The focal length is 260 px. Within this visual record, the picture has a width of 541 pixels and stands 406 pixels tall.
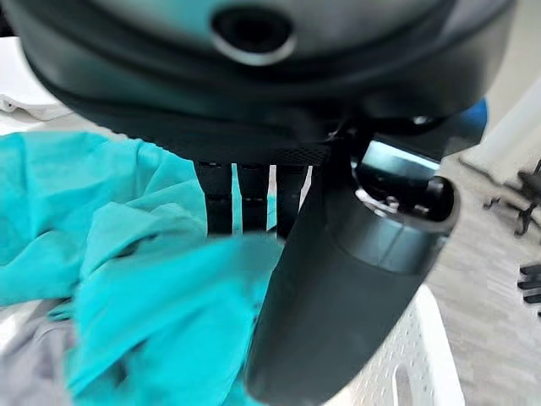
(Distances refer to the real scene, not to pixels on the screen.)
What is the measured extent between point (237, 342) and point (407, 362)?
17.6 cm

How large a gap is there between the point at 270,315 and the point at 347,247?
4.0 centimetres

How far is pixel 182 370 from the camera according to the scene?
119mm

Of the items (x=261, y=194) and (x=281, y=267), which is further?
(x=261, y=194)

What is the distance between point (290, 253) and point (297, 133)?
0.119 ft

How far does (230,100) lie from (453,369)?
24.1 centimetres

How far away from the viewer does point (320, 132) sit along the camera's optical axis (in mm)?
62

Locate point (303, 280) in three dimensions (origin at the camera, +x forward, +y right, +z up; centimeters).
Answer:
(7.3, 0.6, -1.9)

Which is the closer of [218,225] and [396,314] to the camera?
[396,314]

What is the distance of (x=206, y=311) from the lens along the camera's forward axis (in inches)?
4.67

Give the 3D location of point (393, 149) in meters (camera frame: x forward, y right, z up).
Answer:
(0.061, 0.026, 0.015)

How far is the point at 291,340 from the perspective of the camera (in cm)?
8.2

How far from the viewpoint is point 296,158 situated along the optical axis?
7.6cm

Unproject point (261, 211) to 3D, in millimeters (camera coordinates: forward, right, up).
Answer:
(132, -11, 1)

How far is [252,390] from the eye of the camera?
9.8 cm

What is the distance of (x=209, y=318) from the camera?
0.388ft

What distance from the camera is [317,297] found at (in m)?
0.071

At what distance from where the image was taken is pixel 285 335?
82mm

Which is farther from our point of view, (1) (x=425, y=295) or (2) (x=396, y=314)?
(1) (x=425, y=295)

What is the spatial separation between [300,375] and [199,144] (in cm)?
8.0

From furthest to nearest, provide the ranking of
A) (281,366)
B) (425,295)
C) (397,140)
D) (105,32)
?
(425,295) > (281,366) > (397,140) > (105,32)

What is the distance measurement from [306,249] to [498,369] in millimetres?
1306

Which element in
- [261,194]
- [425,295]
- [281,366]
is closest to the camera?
[281,366]
